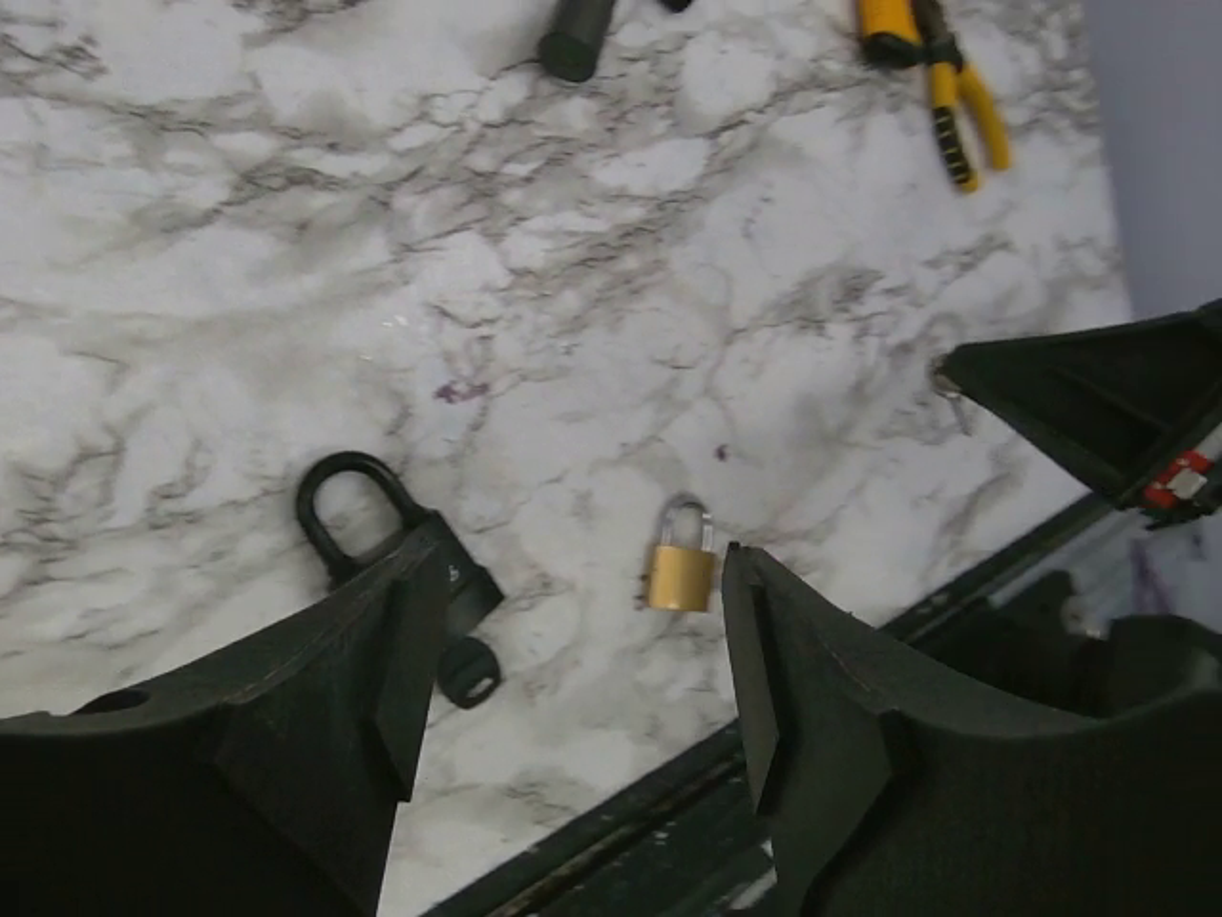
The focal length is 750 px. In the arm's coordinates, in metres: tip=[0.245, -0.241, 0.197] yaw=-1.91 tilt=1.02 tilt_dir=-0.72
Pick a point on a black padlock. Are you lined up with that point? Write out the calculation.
Black padlock: pixel (468, 673)
Spot straight below the gripper: (367, 527)
Offset right in the image ≈ 0.037 m
Offset up in the image ≈ -0.060 m
Image right, in the arm's axes = (cos(yaw), sin(yaw)) = (cos(-1.91), sin(-1.91)) = (-0.333, -0.943)
Image up, in the arm's axes = (-sin(yaw), cos(yaw)) = (0.943, -0.333)
Move = offset right × image right + offset up × image up = 0.037 × (-0.333, -0.943) + (-0.060) × (0.943, -0.333) = (-0.069, -0.015) m
Target = tip + move = (0.245, -0.241) + (-0.069, -0.015) = (0.176, -0.256) m
Distance to move = √((-0.069)² + (-0.015)²) = 0.071 m
Lined up (within 0.02 m)? 0.071 ≥ 0.02, so no
